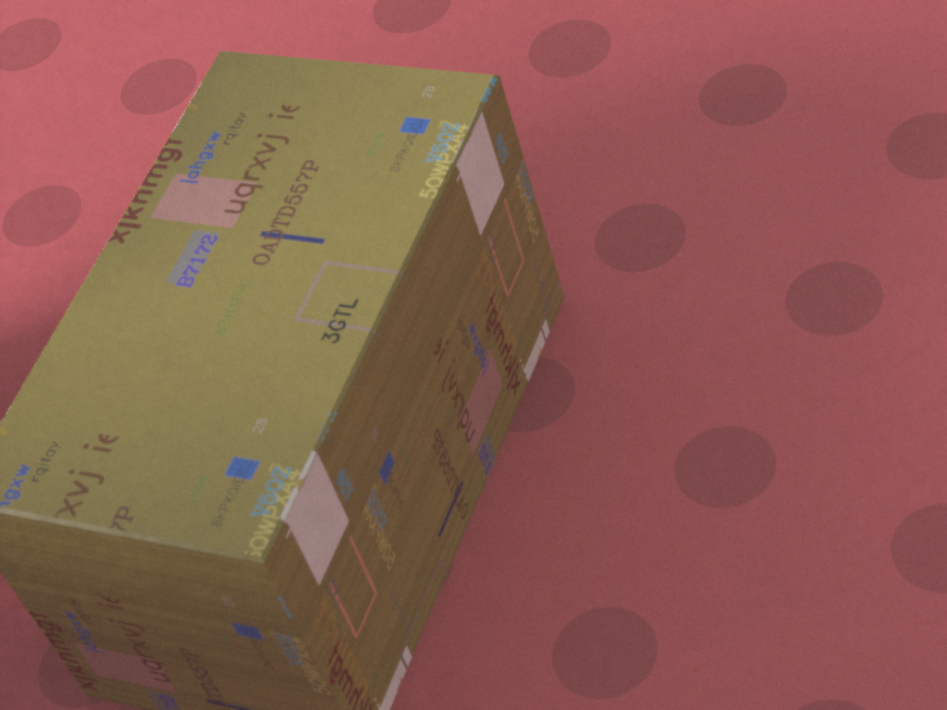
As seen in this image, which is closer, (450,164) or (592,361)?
(450,164)

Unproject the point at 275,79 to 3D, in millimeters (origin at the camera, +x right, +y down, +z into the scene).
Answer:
(-43, -60, 467)

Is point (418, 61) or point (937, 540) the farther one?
point (418, 61)

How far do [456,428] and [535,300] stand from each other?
0.153ft

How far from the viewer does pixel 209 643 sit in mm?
419

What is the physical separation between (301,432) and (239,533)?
2.4 centimetres

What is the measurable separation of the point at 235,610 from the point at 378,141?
0.105 m

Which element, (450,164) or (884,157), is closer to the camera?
(450,164)

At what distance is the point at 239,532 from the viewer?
1.275ft

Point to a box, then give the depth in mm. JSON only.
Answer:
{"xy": [280, 390], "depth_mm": 409}

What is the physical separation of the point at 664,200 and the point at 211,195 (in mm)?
124

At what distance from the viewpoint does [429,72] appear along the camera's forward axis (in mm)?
457

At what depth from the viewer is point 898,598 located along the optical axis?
0.434 metres

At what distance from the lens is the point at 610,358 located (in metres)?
0.492

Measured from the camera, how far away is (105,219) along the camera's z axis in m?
0.561

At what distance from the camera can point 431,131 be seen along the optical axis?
44.5 centimetres

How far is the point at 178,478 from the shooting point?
40.0 cm

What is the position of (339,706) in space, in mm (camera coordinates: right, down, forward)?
(-26, 69, 421)
